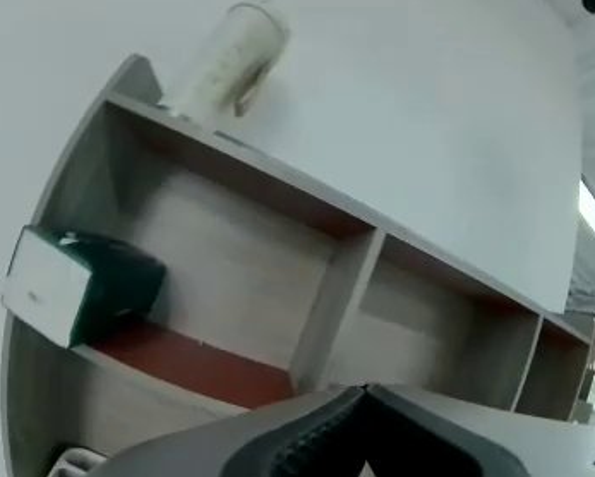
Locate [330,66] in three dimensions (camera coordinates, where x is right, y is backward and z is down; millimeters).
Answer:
(44, -403, -295)

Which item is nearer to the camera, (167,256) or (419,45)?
(167,256)

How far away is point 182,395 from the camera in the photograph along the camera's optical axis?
0.195 metres

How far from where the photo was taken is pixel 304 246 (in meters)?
0.362

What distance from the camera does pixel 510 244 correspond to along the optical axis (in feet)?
1.400

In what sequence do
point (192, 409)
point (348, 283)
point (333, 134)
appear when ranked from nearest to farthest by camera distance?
point (348, 283)
point (192, 409)
point (333, 134)

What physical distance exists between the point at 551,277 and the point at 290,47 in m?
0.765

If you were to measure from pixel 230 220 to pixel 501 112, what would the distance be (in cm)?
63.2

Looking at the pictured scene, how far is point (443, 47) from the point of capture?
457 mm

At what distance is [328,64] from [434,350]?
0.527 meters

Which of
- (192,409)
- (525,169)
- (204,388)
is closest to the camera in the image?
(204,388)

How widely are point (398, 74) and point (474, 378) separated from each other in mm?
574

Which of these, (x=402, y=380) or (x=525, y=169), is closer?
(x=402, y=380)

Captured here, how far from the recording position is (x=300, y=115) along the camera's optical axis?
0.383 metres

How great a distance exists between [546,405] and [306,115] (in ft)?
2.473

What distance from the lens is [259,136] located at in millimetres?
369

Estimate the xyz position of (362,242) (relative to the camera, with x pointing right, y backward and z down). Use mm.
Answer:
(69, -269, 4)

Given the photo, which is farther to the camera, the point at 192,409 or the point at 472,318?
the point at 472,318

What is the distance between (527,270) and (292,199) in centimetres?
54.5

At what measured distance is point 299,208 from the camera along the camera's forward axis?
302 mm

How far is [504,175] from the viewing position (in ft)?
1.449

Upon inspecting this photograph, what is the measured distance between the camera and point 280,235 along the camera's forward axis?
359 mm

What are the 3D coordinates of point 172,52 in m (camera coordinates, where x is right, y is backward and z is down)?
(-0.202, -0.355, -0.285)
